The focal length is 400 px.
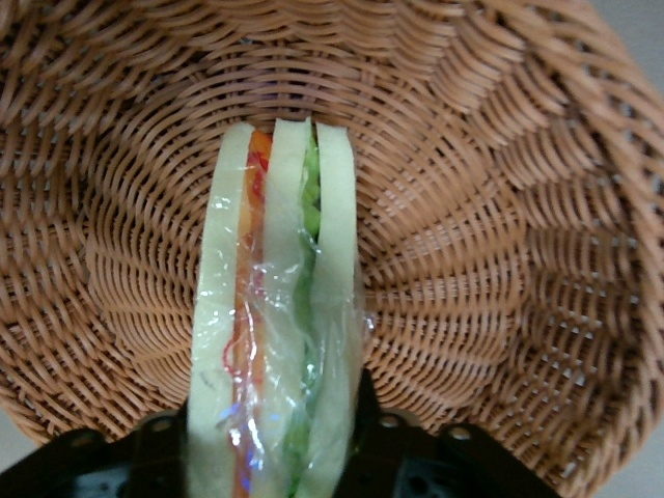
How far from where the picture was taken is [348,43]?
5.59 inches

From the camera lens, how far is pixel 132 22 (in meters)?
0.138

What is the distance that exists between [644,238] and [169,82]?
0.181m

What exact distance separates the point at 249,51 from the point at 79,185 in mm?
102

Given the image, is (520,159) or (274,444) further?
(520,159)

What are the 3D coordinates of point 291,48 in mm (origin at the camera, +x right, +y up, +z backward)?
(-16, 76, -148)

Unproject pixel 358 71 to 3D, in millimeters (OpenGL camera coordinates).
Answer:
(9, 68, -148)

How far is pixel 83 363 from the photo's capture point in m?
0.209

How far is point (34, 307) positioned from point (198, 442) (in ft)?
0.452

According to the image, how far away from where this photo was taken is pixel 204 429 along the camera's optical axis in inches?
4.31

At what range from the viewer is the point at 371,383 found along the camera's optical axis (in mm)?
144

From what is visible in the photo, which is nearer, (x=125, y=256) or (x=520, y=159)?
(x=520, y=159)

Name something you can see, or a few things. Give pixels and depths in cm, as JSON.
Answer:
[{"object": "basket", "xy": [498, 260], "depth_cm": 17.6}]

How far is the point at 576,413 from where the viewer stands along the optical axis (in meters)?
0.166

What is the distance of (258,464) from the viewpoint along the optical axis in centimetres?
10.9

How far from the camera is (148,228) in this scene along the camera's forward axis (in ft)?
0.629

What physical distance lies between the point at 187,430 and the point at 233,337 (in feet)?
0.091

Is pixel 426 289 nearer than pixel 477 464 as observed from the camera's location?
No
